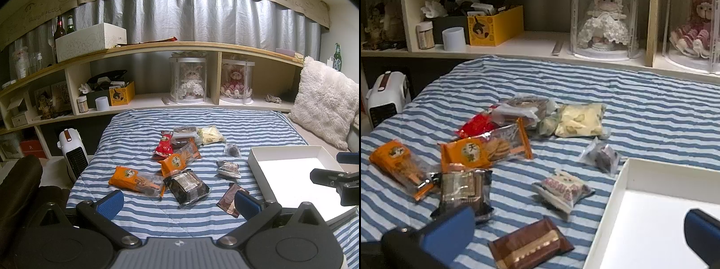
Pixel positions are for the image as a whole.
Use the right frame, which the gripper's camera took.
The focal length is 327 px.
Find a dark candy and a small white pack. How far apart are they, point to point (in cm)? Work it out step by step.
Dark candy: at (603, 156), depth ≈ 45.8 cm
Small white pack: at (562, 188), depth ≈ 39.5 cm
Gap in the image plane ≈ 6.4 cm
Depth gap = 45.8 - 39.5 = 6.3 cm
Total distance = √(gap in the image plane² + depth gap²) = √(6.4² + 6.3²) = 9.0 cm
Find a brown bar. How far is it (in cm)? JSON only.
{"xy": [530, 247], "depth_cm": 34.0}
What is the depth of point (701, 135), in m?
0.51
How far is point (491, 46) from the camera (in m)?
0.87
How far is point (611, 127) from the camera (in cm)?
53.7
